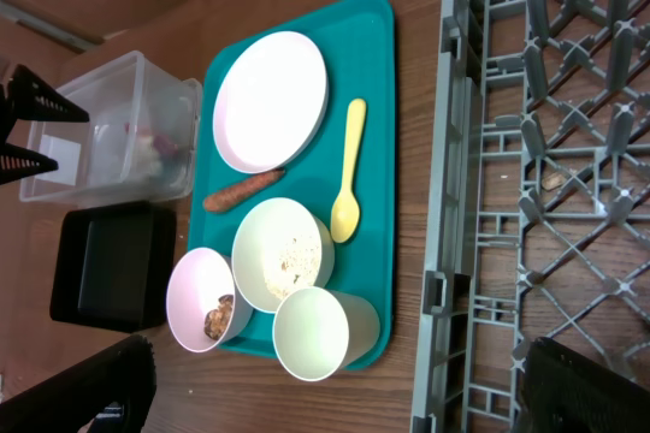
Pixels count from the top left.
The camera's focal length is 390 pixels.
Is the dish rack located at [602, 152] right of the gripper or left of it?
right

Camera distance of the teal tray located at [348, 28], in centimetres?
46.3

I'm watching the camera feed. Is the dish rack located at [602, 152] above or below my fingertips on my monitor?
above

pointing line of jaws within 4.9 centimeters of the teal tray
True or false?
false

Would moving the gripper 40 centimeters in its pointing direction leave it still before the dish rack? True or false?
false

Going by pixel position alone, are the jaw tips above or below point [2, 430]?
above

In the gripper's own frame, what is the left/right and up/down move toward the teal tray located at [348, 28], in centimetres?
right 0.9, then up 8.1

